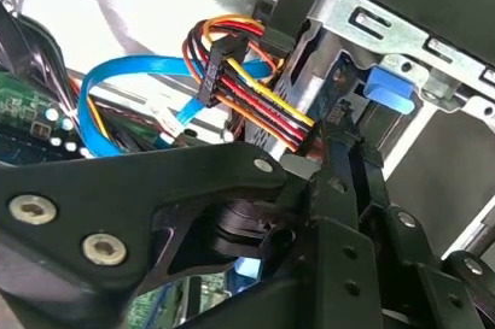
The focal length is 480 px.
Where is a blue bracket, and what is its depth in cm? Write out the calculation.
Pixel: (391, 89)
Opposite edges: (366, 78), (415, 103)
Size in pixels = sqrt((415 - 366)^2 + (103 - 78)^2) = 55 px
Actual size: about 1.8 cm
Depth = focal length * actual size / size in pixels = 480 * 1.8 / 55 = 15.7 cm
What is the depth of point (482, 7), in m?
0.131
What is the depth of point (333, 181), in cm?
12.4
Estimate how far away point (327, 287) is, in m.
0.079
